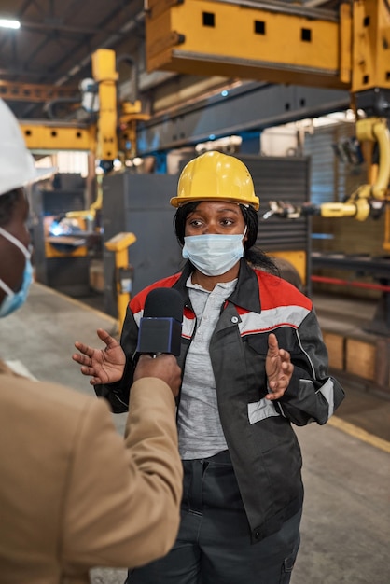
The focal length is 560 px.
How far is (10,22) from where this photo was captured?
1163 cm

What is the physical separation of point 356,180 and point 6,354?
6.71 m

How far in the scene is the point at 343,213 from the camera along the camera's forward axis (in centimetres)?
518

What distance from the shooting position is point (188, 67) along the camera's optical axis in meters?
4.55

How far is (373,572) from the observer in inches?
100

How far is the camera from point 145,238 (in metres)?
6.79

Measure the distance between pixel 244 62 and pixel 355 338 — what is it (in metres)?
3.02

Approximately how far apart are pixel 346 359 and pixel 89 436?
5.52 m

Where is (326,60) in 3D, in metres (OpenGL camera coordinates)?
(1.18, 2.08, -4.99)

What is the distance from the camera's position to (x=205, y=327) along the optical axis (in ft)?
5.42

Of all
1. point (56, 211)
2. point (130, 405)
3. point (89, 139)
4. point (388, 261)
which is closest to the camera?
point (130, 405)

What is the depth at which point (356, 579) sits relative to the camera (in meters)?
2.49

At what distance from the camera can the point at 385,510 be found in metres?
3.02

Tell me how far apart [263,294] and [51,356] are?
15.8ft

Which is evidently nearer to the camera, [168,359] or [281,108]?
[168,359]

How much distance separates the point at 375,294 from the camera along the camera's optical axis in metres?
9.48

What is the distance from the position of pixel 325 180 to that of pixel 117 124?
4085 millimetres

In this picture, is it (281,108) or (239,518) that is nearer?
(239,518)

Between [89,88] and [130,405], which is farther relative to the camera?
[89,88]

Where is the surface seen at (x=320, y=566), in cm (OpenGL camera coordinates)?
(59, -128, -259)

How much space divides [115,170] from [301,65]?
6896 mm

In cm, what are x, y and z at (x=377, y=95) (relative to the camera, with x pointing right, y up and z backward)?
(164, 177, -499)

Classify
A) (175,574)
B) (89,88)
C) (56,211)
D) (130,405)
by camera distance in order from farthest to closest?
(56,211) → (89,88) → (175,574) → (130,405)
